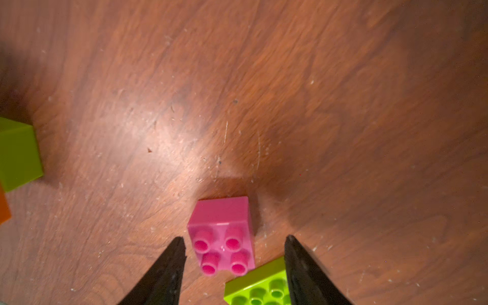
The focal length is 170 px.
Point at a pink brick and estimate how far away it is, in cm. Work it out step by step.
Pixel: (219, 226)
Endpoints: (191, 240), (253, 235)
Span in pixels = sqrt((253 - 191)^2 + (240 - 235)^2) = 62 px
Actual span ≈ 3.0 cm
Depth = focal length * actual span / span in pixels = 170 * 3.0 / 62 = 8.2 cm
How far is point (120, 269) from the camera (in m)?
0.137
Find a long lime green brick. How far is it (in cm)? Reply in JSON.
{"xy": [260, 288], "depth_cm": 11.3}
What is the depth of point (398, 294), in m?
0.118
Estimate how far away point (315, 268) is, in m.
0.072
